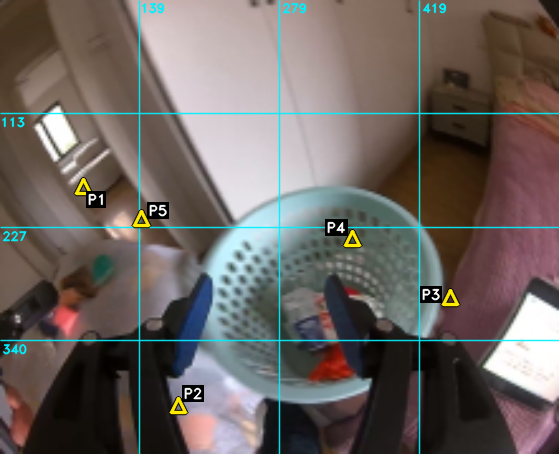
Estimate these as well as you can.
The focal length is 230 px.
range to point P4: 13.6 inches
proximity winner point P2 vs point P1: point P2
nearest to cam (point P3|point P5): point P3
